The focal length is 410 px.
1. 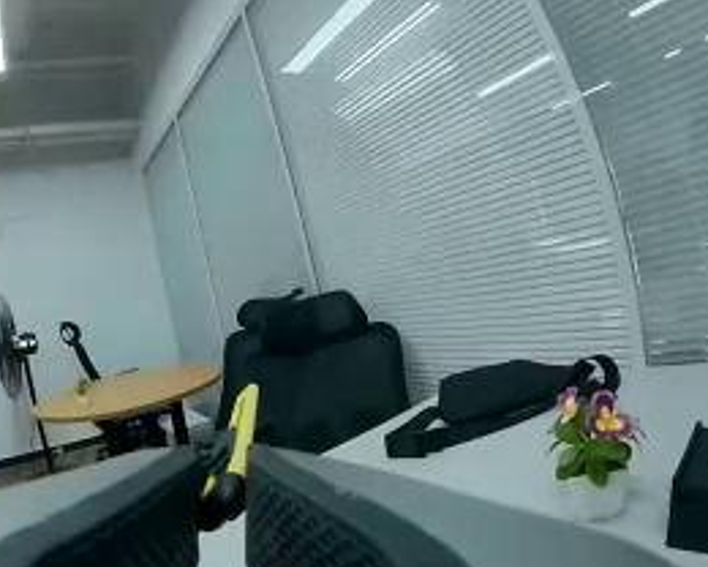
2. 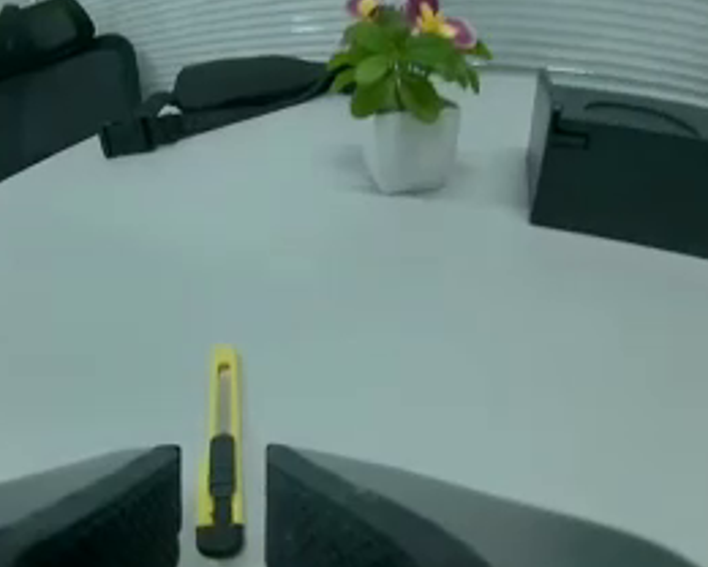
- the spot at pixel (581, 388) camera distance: 0.18 meters
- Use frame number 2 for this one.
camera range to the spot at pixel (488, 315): 0.22 meters
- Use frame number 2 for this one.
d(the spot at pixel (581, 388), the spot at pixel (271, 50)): 0.85 meters
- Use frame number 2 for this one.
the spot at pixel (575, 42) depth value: 0.65 meters
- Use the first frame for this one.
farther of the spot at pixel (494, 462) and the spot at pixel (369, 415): the spot at pixel (369, 415)
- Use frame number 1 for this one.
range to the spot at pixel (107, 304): 2.97 meters
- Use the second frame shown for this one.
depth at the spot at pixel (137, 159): 0.43 meters
